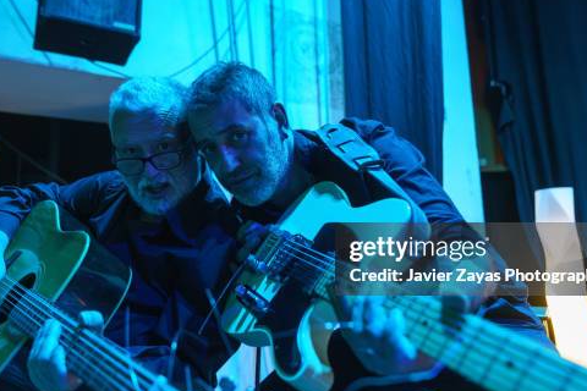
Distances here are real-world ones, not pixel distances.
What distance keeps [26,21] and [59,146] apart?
0.59 metres

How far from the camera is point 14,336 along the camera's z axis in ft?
3.30

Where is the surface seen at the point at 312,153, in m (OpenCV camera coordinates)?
(0.04, -0.10, 1.20)

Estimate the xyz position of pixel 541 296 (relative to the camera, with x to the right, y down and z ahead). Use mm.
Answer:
(1121, 456, 2351)

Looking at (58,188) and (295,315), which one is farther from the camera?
(58,188)

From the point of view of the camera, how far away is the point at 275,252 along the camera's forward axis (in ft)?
3.29

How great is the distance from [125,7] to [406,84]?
1.20 meters

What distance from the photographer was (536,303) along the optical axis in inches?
94.1

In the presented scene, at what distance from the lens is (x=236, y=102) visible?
1100 mm

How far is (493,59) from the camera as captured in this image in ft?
10.3

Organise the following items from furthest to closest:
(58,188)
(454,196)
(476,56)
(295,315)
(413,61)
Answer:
(476,56) → (454,196) → (413,61) → (58,188) → (295,315)

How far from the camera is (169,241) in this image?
1265 mm

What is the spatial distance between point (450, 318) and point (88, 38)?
63.8 inches

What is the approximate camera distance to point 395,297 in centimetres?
72

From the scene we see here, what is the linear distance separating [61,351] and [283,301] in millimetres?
389

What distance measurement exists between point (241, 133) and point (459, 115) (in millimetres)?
2098

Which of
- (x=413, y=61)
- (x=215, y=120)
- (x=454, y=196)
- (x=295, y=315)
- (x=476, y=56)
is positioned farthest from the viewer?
(x=476, y=56)

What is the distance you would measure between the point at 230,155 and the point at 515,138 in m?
2.43

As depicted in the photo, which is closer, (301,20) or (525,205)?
(301,20)

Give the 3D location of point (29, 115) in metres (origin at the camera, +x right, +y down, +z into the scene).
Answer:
(-1.24, -0.38, 2.27)

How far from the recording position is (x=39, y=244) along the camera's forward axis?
1.22 meters

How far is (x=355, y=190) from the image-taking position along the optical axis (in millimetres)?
1050
